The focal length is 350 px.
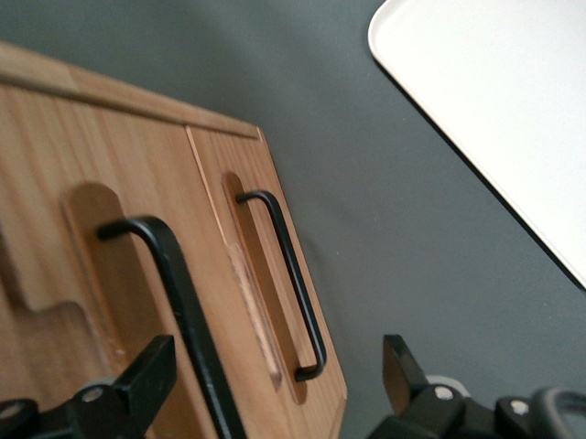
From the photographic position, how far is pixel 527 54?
323 mm

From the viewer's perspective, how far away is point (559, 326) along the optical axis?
0.35 metres

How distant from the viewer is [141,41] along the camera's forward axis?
430 mm

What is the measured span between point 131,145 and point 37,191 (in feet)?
0.20

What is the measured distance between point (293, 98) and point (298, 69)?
0.03 meters

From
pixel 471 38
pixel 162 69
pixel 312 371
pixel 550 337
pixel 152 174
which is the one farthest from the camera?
pixel 162 69

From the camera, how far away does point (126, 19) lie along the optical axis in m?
0.43

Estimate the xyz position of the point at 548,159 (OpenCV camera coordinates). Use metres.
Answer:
(0.238, -0.058, 0.332)

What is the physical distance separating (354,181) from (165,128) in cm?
22.6

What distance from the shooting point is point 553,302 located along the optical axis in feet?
1.16

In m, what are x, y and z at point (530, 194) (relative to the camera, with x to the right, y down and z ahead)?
(0.228, -0.025, 0.341)

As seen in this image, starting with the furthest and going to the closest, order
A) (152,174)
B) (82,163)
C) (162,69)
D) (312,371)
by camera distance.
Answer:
1. (162,69)
2. (312,371)
3. (152,174)
4. (82,163)

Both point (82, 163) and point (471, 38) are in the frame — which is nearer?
point (82, 163)

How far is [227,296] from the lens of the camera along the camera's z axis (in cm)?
22.9

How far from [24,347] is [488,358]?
1.358ft

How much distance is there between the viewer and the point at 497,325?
1.220 ft

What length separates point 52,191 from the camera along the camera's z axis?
0.434ft

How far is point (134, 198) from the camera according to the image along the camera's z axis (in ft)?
0.56

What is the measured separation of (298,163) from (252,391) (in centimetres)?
25.0

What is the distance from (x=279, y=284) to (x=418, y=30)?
0.28 meters

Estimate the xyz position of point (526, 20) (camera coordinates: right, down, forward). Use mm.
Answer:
(209, -182, 319)

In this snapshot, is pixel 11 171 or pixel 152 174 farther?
pixel 152 174
